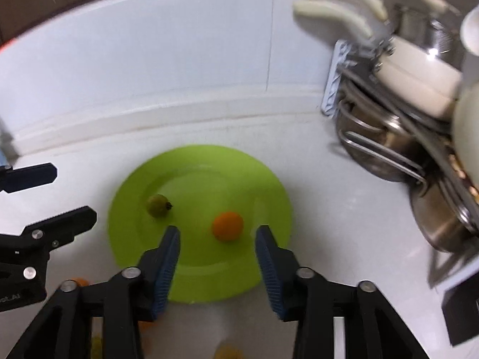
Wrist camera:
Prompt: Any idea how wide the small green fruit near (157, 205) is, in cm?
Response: It measures about 2.8 cm.

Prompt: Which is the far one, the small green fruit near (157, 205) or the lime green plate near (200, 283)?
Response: Farther: the small green fruit

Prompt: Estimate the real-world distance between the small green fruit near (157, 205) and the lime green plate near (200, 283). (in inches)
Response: About 4.0 in apart.

